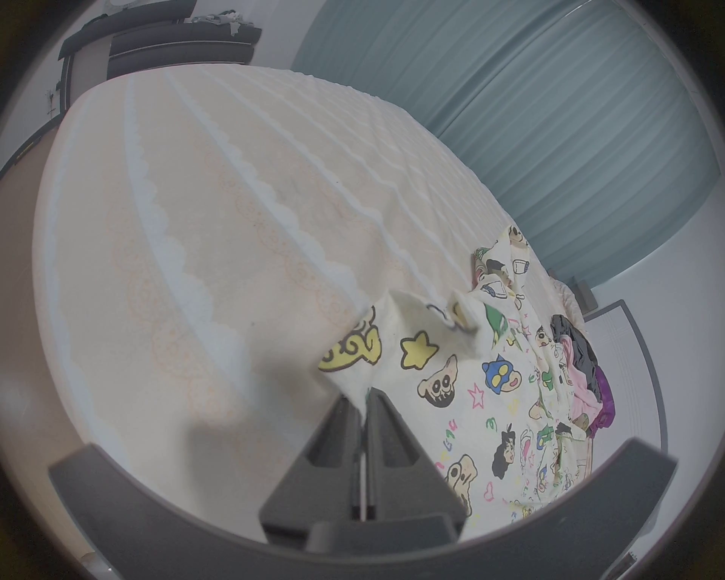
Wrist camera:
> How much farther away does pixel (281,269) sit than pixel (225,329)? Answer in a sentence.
The depth of pixel (281,269) minus the depth of pixel (225,329) comes out to 1.2 inches.
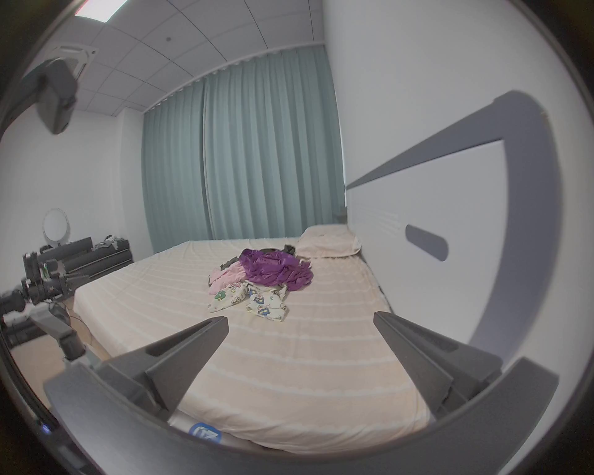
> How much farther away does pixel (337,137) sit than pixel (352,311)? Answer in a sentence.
The depth of pixel (337,137) minus the depth of pixel (352,311) comes out to 43.7 inches.
